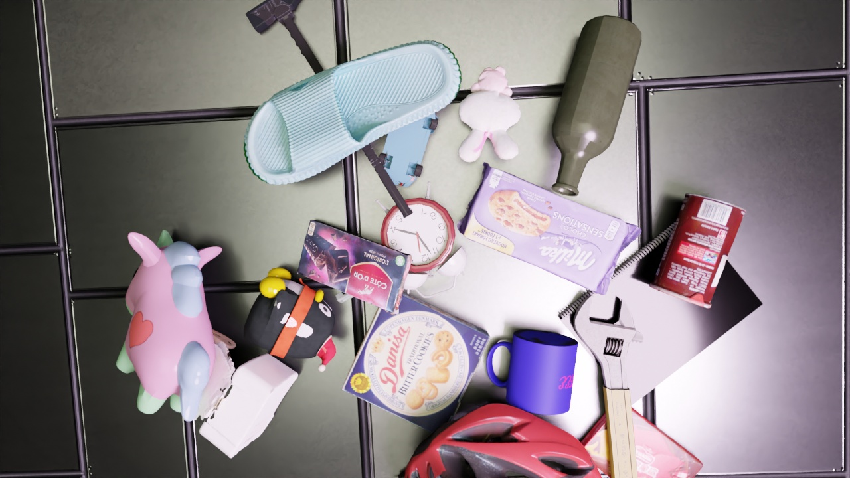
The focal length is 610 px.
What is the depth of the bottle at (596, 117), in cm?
71.2
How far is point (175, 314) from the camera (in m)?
0.668
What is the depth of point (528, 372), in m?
0.721
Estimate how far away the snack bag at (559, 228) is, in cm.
74.9
